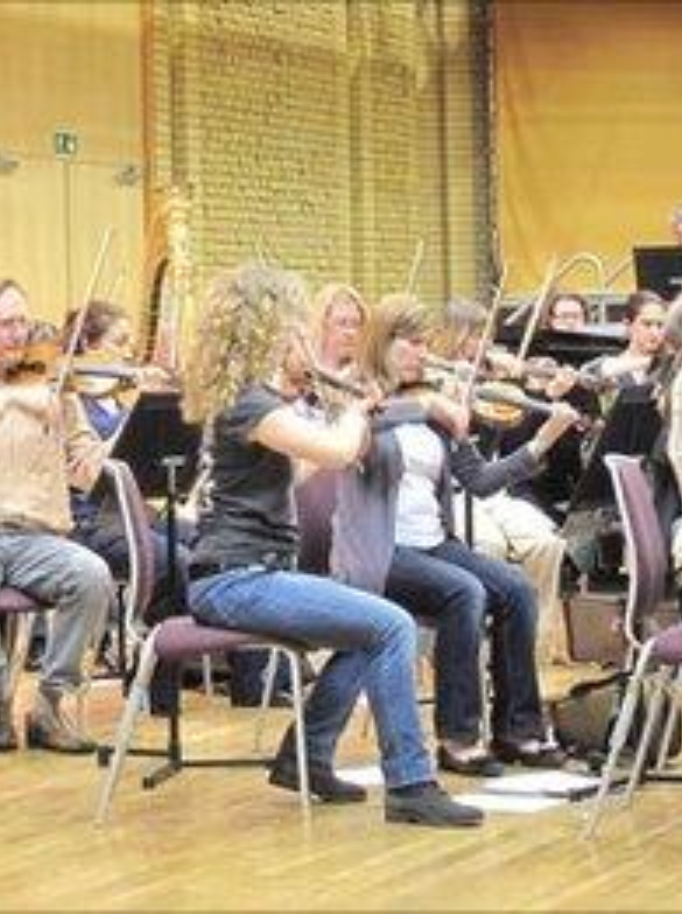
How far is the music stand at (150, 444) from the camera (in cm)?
682.4
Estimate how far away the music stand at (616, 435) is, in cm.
676.2
